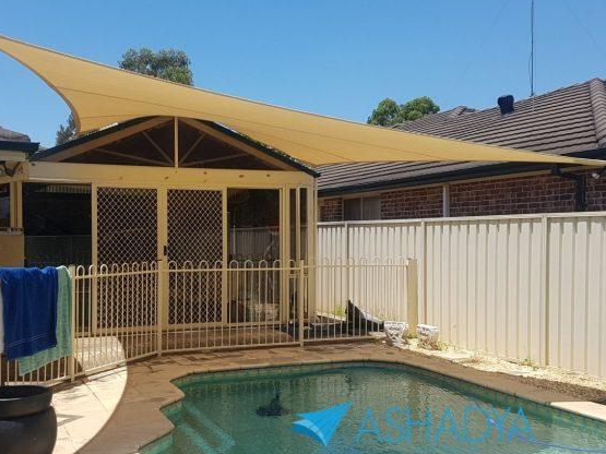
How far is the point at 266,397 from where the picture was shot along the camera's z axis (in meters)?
7.92

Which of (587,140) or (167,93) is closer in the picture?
(167,93)

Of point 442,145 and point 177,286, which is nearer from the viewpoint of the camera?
point 442,145

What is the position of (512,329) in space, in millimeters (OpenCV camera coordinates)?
(3140, 1530, 9273)

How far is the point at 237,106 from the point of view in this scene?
7292 mm

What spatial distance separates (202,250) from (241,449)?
5606 mm

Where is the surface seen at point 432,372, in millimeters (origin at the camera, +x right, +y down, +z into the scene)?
(1869, 2100, 8874)

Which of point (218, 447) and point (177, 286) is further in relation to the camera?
point (177, 286)

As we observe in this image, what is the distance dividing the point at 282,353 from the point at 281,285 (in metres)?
1.88

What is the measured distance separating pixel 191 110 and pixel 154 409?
381 cm

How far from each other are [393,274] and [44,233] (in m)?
7.36

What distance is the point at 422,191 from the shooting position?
46.1ft

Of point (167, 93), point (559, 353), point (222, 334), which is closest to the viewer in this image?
point (167, 93)

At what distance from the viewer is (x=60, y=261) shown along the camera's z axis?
12.9 m

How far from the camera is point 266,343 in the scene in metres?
10.5

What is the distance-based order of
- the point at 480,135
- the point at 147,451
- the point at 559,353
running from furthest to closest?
1. the point at 480,135
2. the point at 559,353
3. the point at 147,451

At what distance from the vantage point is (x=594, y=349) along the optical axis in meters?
7.98

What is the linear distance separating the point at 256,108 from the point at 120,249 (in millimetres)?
4625

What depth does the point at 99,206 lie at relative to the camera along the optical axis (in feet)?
34.3

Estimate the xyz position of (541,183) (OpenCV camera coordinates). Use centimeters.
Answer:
(420, -76, 1092)

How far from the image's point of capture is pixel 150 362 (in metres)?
9.13

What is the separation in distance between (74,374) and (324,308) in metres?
7.58

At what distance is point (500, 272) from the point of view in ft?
31.1
